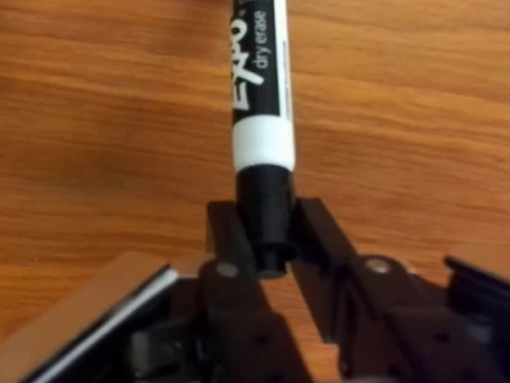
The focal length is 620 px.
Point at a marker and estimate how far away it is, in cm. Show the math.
Pixel: (261, 109)
Edges: (233, 90), (289, 88)
Span in the image = √((289 - 233)² + (90 - 88)²) = 56 px
Real span ≈ 1.6 cm
Distance from the camera = focal length · real span / span in the image = 620 · 1.6 / 56 = 17.7 cm
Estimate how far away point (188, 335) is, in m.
0.12
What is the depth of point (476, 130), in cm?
25.7
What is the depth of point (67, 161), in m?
0.26
